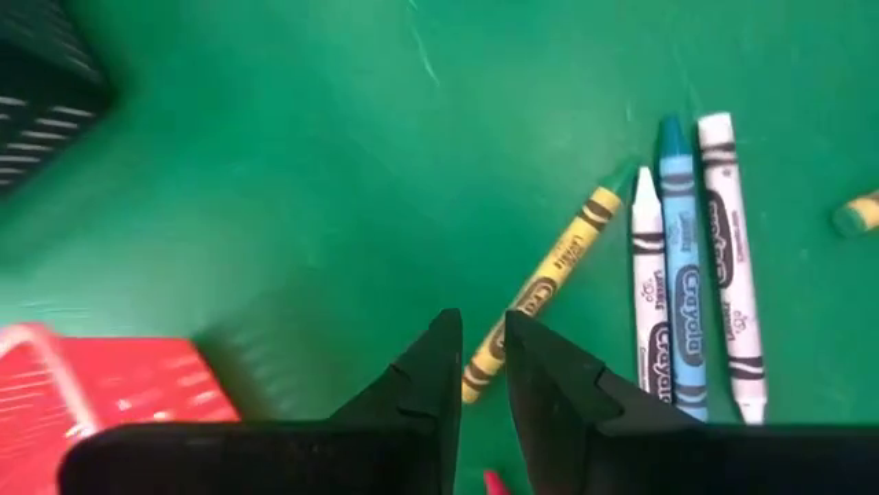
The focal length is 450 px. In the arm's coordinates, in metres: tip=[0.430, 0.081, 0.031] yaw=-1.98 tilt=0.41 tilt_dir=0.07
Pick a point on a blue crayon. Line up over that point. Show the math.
Blue crayon: at (680, 277)
Going straight down, the gripper lands at: (496, 313)
Error right in the image ≈ 0.054 m
Error up in the image ≈ 0.012 m
Image right, in the arm's axes = (cos(yaw), sin(yaw)) = (cos(-1.98), sin(-1.98)) = (-0.398, -0.917)
Image up, in the arm's axes = (-sin(yaw), cos(yaw)) = (0.917, -0.398)
Move = error right * image right + error up * image up = 0.054 * (-0.398, -0.917) + 0.012 * (0.917, -0.398) = (-0.010, -0.054) m
New position = tip + move = (0.430, 0.081) + (-0.010, -0.054) = (0.420, 0.027) m
Length of the move = sqrt((-0.010)^2 + (-0.054)^2) = 0.055 m
Lined up to begin with (within 0.02 m)? 0.055 >= 0.02, so no
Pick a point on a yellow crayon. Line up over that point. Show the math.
Yellow crayon: at (550, 277)
Going straight down, the gripper lands at: (496, 313)
Error right in the image ≈ 0.017 m
Error up in the image ≈ 0.012 m
Image right, in the arm's axes = (cos(yaw), sin(yaw)) = (cos(-1.98), sin(-1.98)) = (-0.398, -0.917)
Image up, in the arm's axes = (-sin(yaw), cos(yaw)) = (0.917, -0.398)
Move = error right * image right + error up * image up = 0.017 * (-0.398, -0.917) + 0.012 * (0.917, -0.398) = (0.004, -0.020) m
New position = tip + move = (0.430, 0.081) + (0.004, -0.020) = (0.434, 0.061) m
Length of the move = sqrt(0.004^2 + (-0.020)^2) = 0.02040 m
Lined up to begin with (within 0.02 m)? 0.02040 >= 0.02, so no
